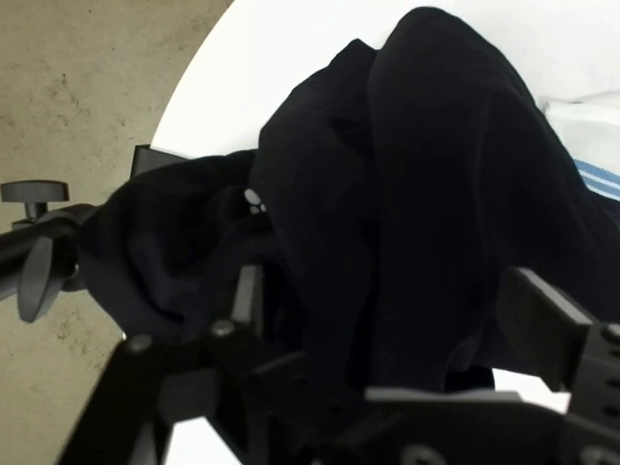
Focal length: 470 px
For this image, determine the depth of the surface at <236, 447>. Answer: 4.4 inches.
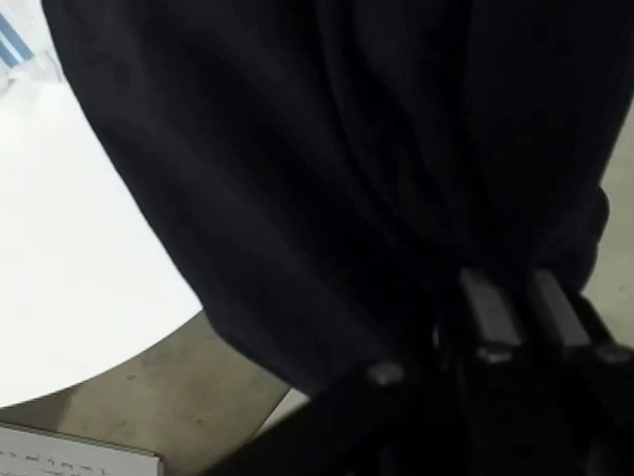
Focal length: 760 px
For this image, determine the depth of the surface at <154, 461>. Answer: 70.7 inches.
